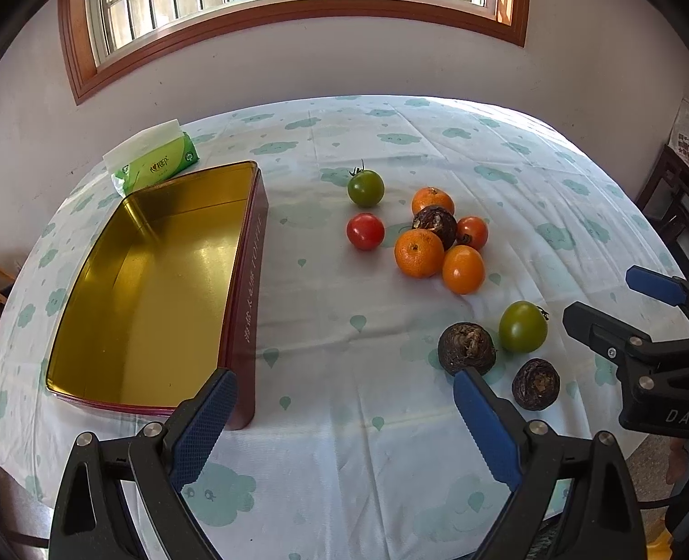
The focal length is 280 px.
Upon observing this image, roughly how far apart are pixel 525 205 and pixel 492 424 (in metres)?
0.31

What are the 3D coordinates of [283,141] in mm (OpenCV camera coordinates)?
(-94, -217, 389)

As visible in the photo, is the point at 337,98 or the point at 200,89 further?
the point at 200,89

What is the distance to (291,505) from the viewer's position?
0.12 m

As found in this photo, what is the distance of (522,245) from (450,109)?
1.422 ft

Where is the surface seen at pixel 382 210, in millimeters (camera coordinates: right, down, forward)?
(38, -70, 272)

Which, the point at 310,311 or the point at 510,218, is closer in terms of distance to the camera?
the point at 310,311

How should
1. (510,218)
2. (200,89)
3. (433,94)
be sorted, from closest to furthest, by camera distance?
(510,218)
(200,89)
(433,94)

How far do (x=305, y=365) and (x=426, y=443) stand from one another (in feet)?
0.30

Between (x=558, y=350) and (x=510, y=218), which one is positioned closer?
(x=558, y=350)

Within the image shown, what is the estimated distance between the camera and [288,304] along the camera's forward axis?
8.11 inches

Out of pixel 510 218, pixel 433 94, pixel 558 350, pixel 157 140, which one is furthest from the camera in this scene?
pixel 433 94

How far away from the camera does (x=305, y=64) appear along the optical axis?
627 millimetres

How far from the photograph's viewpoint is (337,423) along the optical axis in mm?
152

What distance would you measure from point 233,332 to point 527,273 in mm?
243

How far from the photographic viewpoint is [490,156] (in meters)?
0.36

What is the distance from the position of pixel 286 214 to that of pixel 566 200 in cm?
38.8

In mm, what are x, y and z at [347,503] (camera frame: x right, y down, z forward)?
(2, 126, 121)

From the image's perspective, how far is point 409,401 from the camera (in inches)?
6.25

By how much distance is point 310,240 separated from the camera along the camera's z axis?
246mm

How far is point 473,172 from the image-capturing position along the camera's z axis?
32.4cm

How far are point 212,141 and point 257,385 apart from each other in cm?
44.9

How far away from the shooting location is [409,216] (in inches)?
10.46
